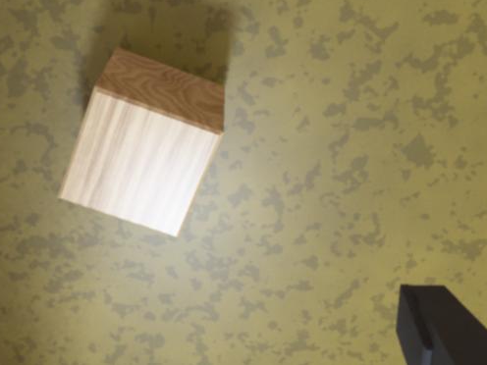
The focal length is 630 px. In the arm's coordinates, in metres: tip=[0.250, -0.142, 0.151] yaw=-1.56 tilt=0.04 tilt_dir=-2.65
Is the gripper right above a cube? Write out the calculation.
Cube: pixel (145, 142)
Spot straight below the gripper: (200, 70)
Error right in the picture ≈ -0.018 m
Error up in the picture ≈ -0.010 m
Picture right, in the arm's axes = (cos(yaw), sin(yaw)) = (cos(-1.56), sin(-1.56)) = (0.011, -1.000)
Picture up, in the arm's axes = (-sin(yaw), cos(yaw)) = (1.000, 0.011)
Move = error right × picture right + error up × picture up = -0.018 × (0.011, -1.000) + (-0.010) × (1.000, 0.011) = (-0.010, 0.018) m
Goal = tip + move = (0.250, -0.142) + (-0.010, 0.018) = (0.240, -0.124) m
Length of the move = √((-0.010)² + 0.018²) = 0.021 m
Lined up (within 0.02 m)? 0.021 ≥ 0.02, so no
